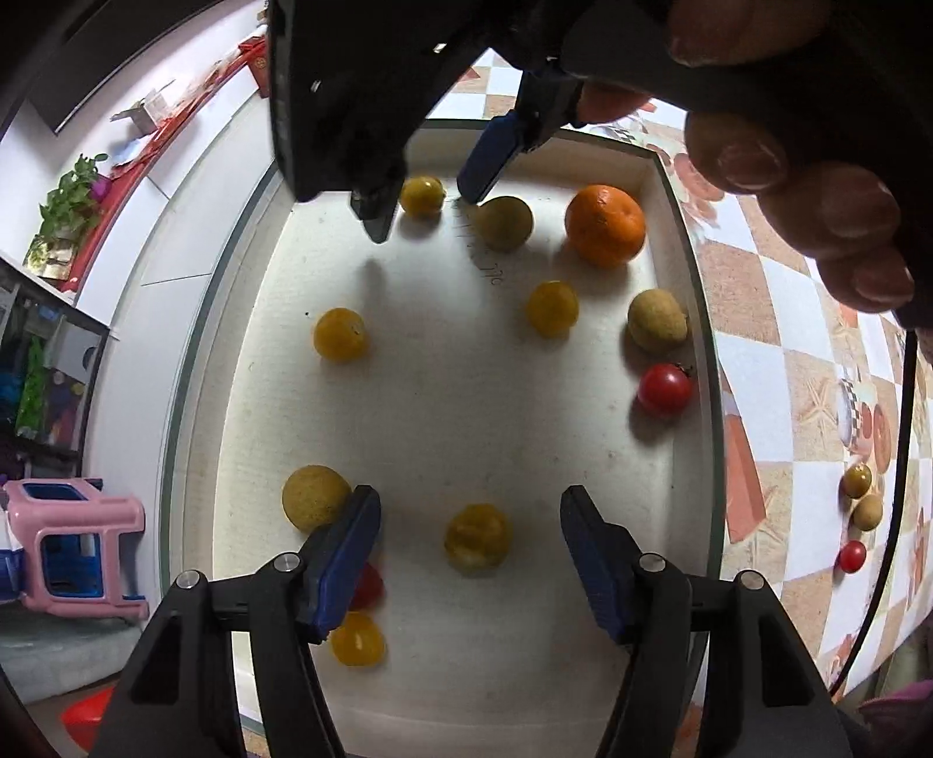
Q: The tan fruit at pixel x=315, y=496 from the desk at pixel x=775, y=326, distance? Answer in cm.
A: My estimate is 25.2cm.
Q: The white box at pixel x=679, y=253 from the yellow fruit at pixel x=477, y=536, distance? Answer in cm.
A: My estimate is 15.0cm.
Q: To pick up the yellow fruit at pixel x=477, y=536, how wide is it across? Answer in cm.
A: Around 2.4cm, I'd say.
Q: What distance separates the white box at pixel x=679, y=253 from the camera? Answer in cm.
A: 13.6cm.
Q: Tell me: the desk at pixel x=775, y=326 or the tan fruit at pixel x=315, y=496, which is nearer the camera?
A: The tan fruit is closer.
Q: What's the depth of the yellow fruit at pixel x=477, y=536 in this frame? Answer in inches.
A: I'd estimate 4.7in.
